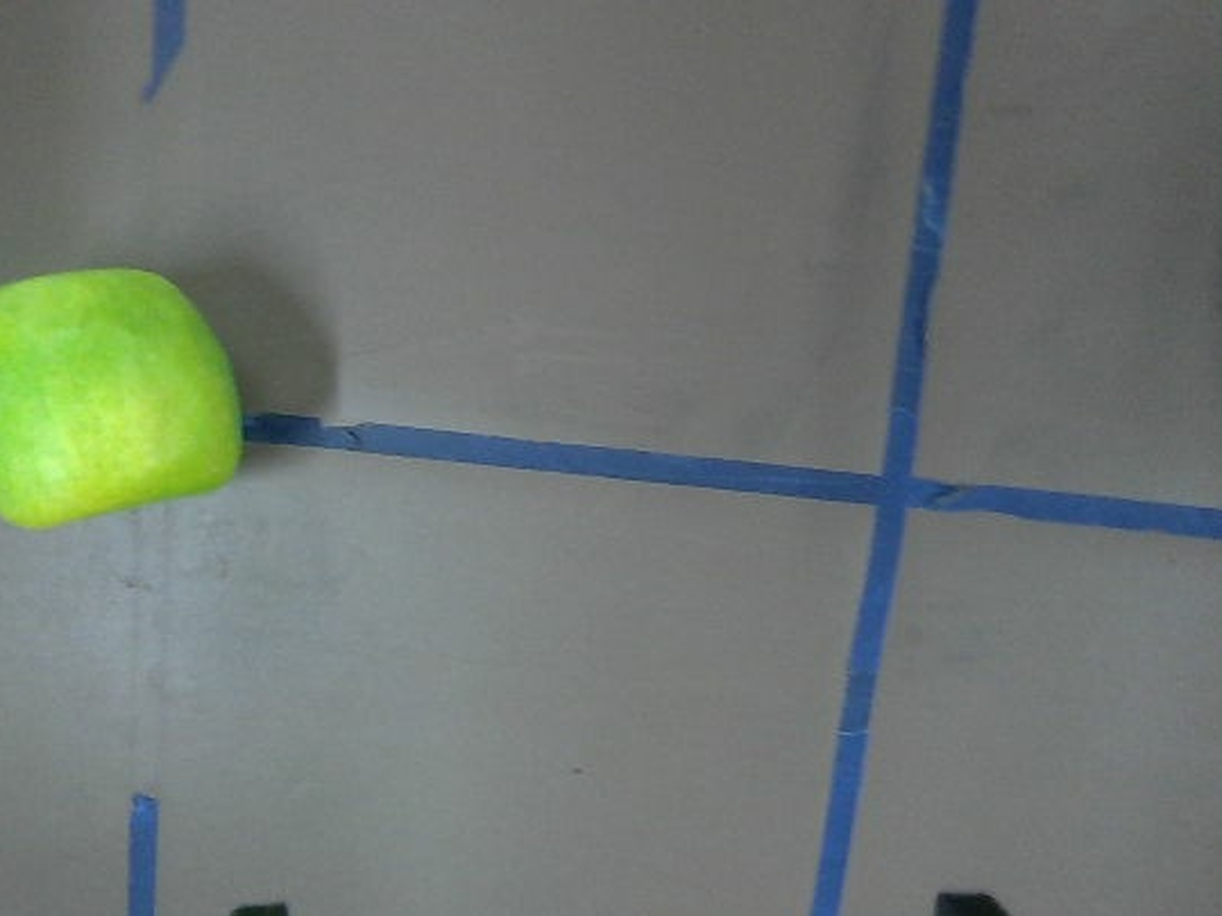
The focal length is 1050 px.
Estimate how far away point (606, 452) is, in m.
0.35
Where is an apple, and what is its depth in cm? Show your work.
Pixel: (94, 386)
Opposite edges: (64, 273), (118, 509)
Span in pixels = √((118 - 64)² + (509 - 273)²) = 242 px
Actual span ≈ 6.8 cm
Depth = focal length × actual span / span in pixels = 1050 × 6.8 / 242 = 29.5 cm
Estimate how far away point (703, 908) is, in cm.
37.9
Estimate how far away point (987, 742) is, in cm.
36.3
